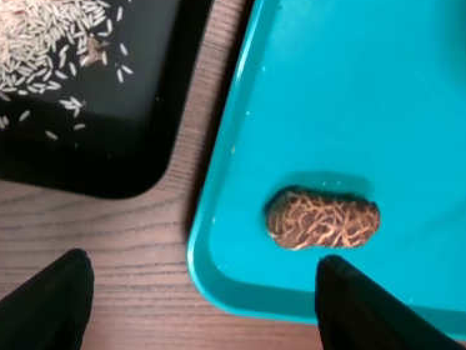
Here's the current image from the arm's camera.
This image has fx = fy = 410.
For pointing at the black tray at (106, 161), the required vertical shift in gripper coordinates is down.
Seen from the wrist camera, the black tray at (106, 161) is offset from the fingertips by 5.4 cm to the left.
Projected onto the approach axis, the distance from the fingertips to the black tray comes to 12.2 cm.
